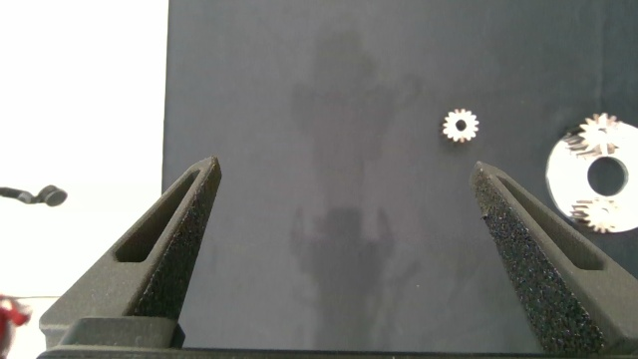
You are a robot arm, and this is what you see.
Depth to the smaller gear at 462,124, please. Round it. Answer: The smaller gear at 462,124 is at a depth of 41 centimetres.
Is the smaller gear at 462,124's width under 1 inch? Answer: no
